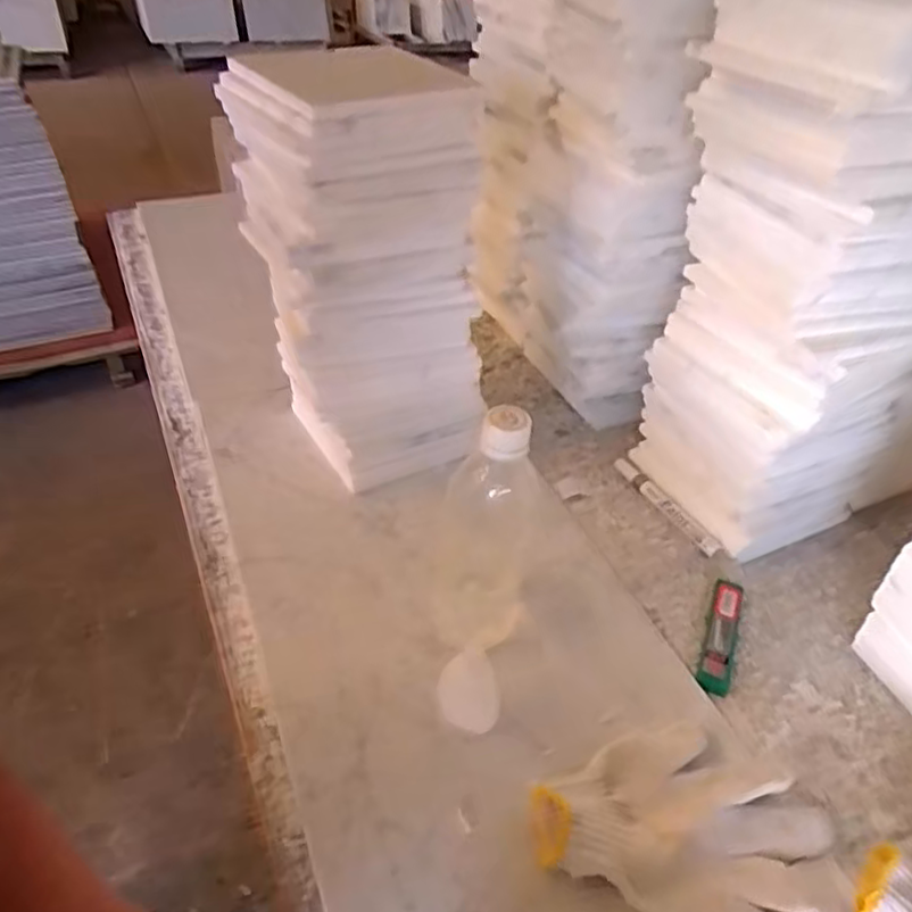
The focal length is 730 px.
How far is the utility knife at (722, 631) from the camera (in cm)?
60.1
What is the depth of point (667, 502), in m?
0.710
